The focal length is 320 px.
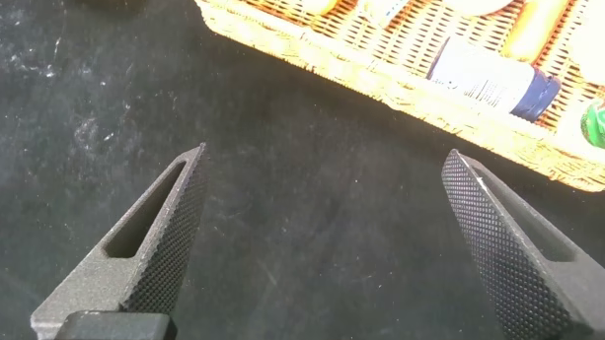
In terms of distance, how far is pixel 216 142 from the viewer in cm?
30.9

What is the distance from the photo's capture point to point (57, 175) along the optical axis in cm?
32.7

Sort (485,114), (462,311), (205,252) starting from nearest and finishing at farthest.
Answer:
(485,114), (462,311), (205,252)

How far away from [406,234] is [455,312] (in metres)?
0.075

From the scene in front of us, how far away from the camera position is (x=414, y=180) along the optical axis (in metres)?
0.279

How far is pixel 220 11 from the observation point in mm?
269

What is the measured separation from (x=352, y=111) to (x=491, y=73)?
11.2cm

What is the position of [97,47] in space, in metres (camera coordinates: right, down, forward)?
(-0.218, -0.130, 0.339)

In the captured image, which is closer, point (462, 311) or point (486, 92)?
point (486, 92)

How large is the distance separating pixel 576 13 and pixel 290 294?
34.2cm

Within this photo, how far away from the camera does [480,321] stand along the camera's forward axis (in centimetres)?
25.8

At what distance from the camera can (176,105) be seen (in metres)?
0.319

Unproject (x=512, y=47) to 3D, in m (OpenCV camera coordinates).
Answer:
(0.166, -0.097, 0.252)

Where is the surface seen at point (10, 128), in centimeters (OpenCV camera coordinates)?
(-31.2, -4.4, 34.0)

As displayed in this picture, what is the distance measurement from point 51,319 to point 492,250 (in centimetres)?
11.3

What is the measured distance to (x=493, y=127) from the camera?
0.225 m

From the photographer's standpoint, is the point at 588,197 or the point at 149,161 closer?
the point at 588,197

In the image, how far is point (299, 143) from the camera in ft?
0.975

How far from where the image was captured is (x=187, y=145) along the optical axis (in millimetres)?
312

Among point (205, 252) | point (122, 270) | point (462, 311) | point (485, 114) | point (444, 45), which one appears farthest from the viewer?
point (205, 252)

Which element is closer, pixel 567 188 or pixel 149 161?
pixel 567 188

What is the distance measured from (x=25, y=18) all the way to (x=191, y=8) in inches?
7.91

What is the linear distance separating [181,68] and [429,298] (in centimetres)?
31.6
